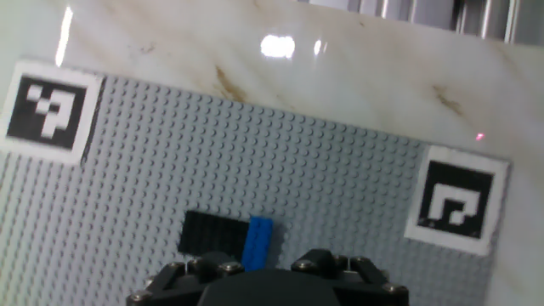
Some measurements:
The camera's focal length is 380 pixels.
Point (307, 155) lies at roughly 287 millimeters from the camera.
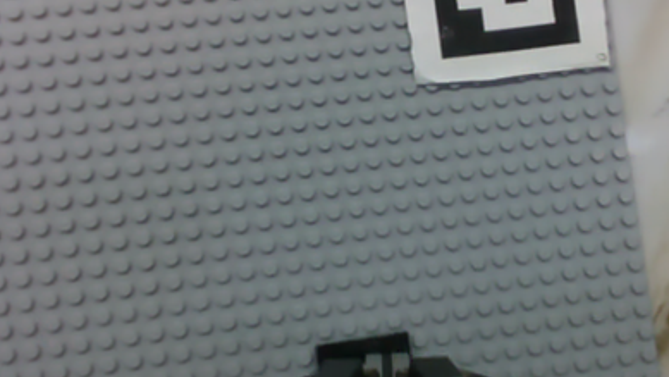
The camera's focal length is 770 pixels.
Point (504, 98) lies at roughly 272 millimeters from the camera.
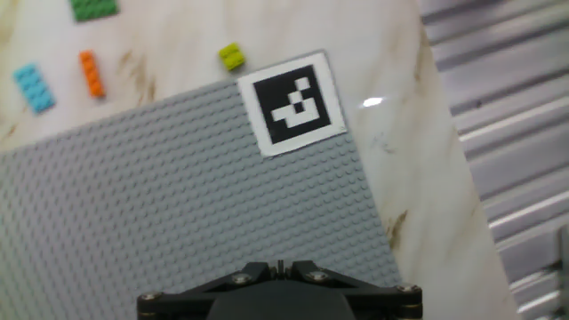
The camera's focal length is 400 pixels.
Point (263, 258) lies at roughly 316 millimeters from the camera.
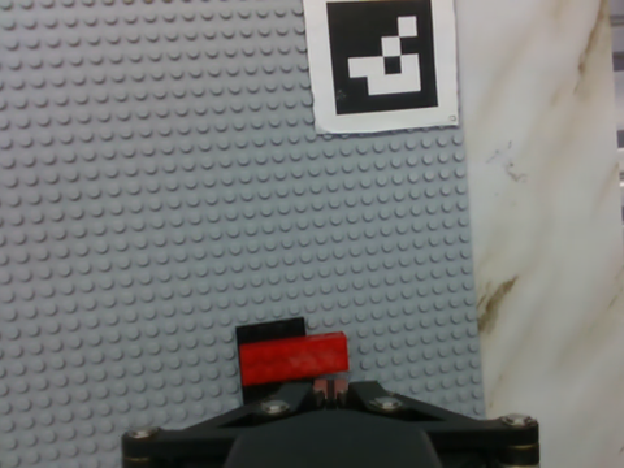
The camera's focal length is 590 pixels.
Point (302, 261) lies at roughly 277 millimeters from the camera.
